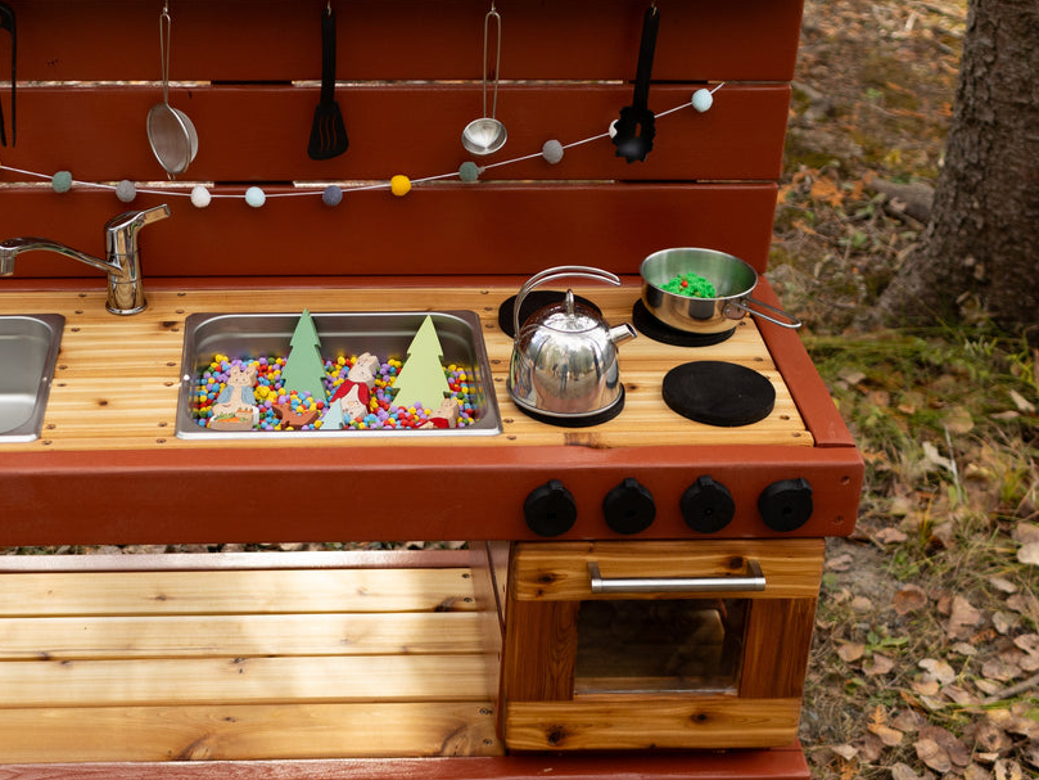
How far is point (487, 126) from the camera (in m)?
3.232
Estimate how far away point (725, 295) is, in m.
3.234
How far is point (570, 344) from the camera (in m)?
2.865
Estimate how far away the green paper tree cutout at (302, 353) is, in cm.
313.7
